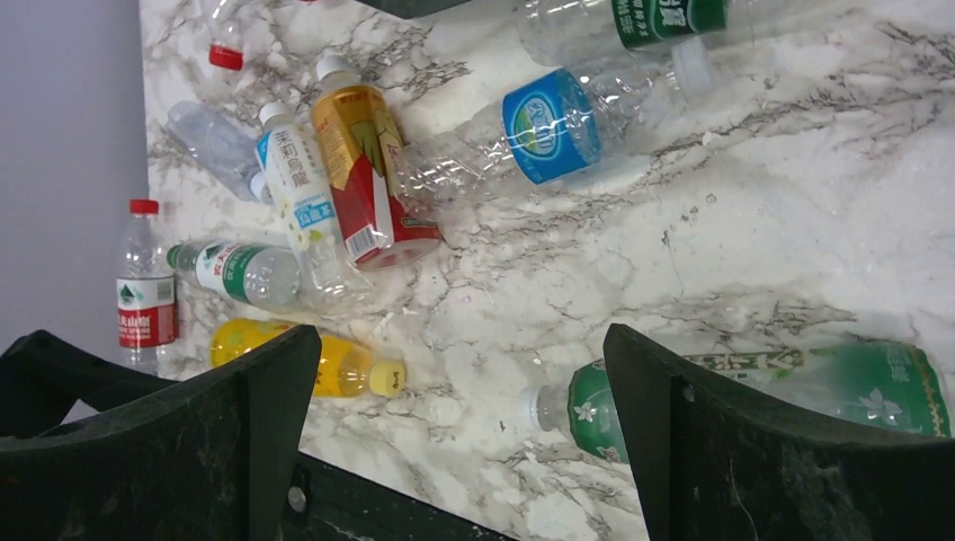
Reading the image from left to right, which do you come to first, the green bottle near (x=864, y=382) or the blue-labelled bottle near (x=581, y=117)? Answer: the blue-labelled bottle
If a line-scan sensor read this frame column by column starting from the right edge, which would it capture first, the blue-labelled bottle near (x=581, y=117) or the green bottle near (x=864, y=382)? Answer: the green bottle
